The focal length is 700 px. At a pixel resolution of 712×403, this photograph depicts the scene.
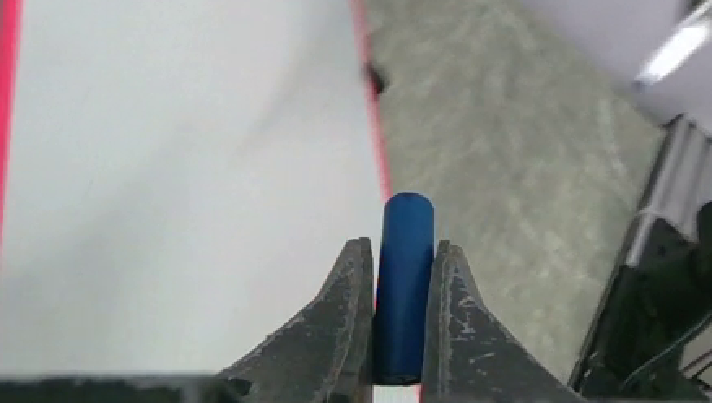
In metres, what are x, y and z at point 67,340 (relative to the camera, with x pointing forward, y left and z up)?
(0.279, 0.107, -0.052)

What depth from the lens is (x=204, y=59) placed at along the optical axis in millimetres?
406

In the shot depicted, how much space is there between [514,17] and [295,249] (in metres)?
0.475

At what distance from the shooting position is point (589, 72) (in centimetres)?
78.1

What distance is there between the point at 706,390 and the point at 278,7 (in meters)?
0.500

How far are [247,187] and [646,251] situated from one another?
0.438 m

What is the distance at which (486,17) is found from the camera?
74.9cm

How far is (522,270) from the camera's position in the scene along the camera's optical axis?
0.595 metres

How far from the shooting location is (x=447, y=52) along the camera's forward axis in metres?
0.691

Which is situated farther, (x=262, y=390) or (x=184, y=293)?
(x=184, y=293)

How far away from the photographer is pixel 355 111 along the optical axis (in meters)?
0.544

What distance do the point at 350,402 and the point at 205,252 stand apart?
292 millimetres

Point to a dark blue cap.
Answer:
[403, 275]

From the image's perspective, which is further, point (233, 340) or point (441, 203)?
point (441, 203)

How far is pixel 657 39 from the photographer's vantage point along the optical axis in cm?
77.5

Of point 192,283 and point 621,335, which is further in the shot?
point 621,335

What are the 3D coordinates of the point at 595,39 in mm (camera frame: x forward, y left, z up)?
(815, -291, 196)

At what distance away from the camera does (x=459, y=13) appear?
2.398 feet
